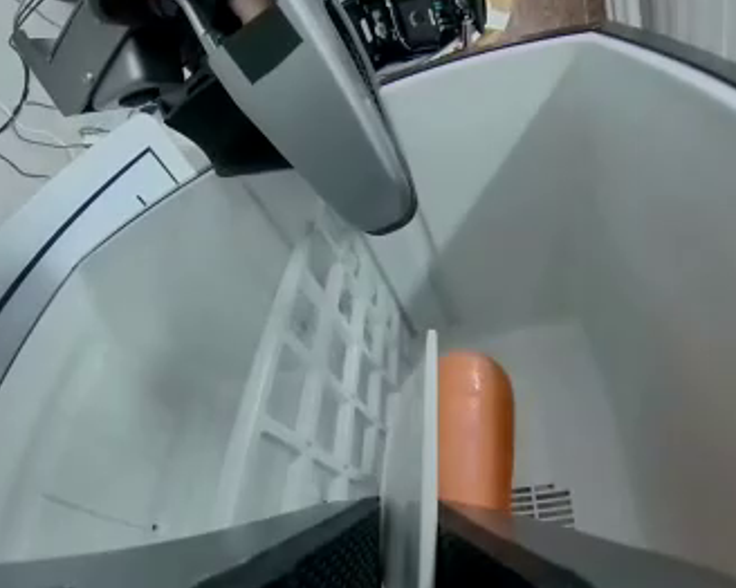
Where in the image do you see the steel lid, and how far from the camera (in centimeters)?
There isn't a steel lid in this view.
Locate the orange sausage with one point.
<472, 420>
